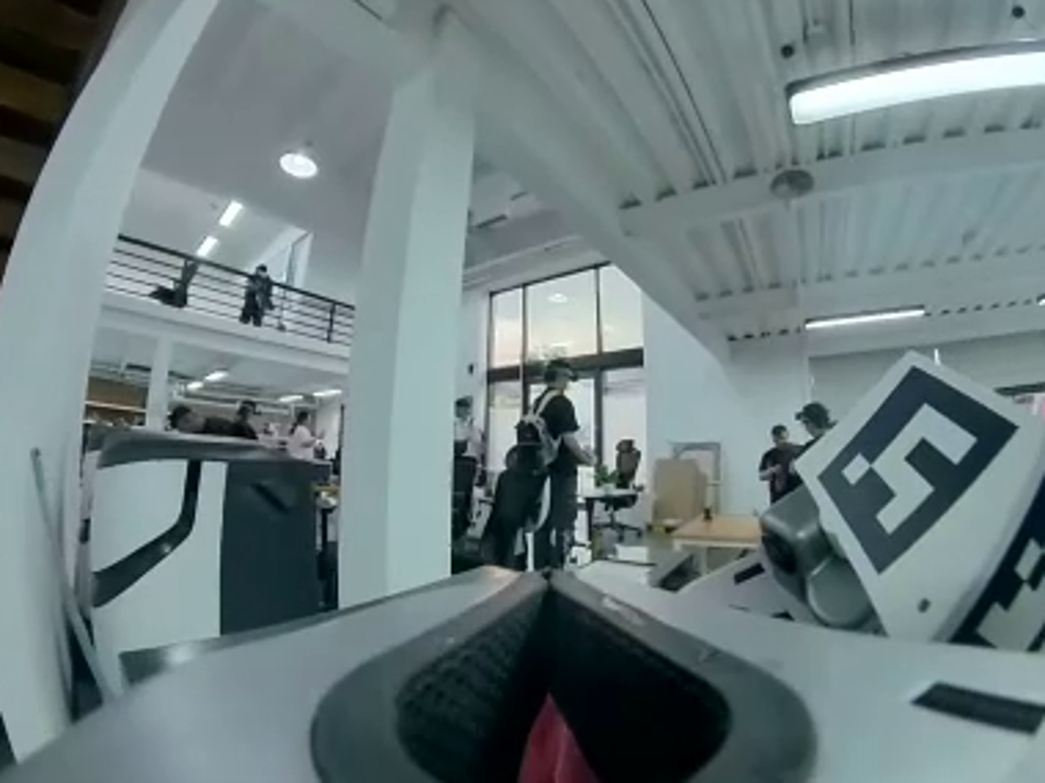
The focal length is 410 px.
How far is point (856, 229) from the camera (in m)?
2.581
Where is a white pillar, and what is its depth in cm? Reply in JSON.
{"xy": [411, 281], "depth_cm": 106.9}
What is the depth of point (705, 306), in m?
4.076
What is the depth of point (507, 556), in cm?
225.0
